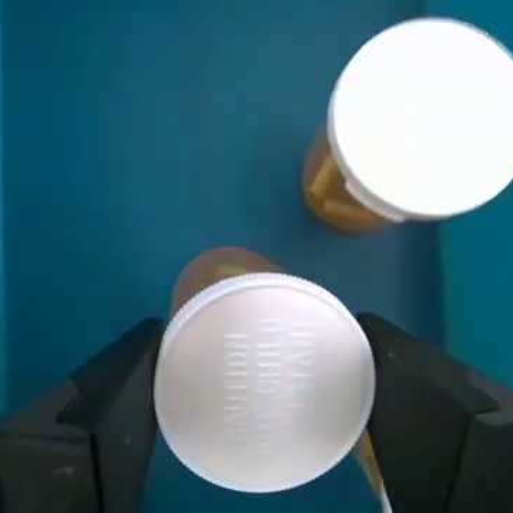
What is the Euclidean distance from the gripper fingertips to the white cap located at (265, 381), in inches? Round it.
1 in

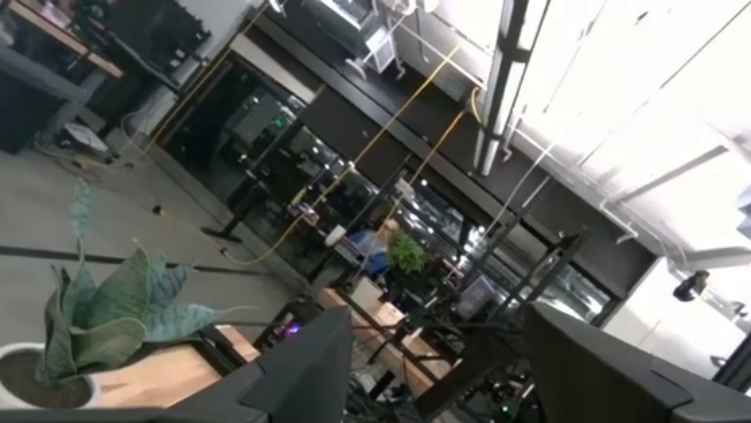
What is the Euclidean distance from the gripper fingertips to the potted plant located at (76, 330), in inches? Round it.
15 in

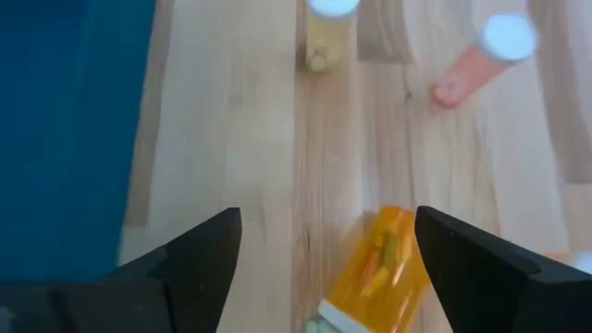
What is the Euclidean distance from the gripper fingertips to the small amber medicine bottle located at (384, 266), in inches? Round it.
3 in

